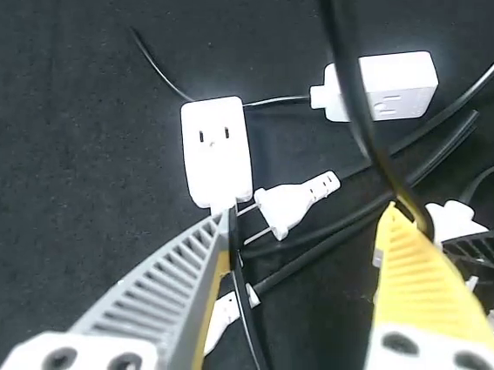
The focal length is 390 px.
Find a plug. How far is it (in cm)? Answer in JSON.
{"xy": [283, 205], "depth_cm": 17.3}
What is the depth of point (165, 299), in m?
0.09
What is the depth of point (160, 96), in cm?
21.3
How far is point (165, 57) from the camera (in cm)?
22.4
